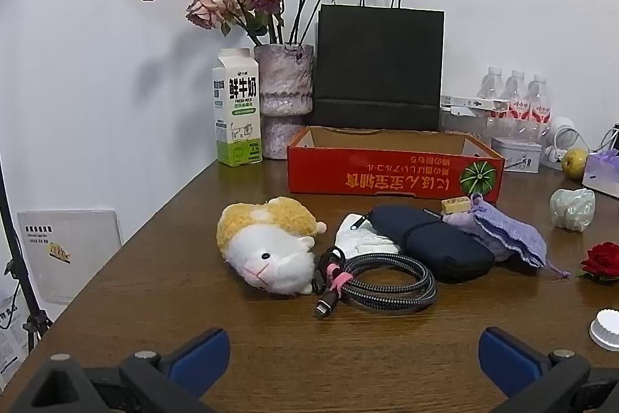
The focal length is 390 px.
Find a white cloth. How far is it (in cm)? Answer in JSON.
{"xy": [361, 241], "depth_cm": 40.2}
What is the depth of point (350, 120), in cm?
76.7
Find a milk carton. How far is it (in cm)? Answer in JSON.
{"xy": [235, 73], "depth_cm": 67.1}
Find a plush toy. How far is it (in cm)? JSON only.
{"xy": [267, 241], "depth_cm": 31.9}
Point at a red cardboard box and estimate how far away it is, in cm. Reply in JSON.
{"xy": [436, 165], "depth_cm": 55.9}
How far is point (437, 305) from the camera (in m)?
0.322
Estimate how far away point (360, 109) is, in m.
0.760
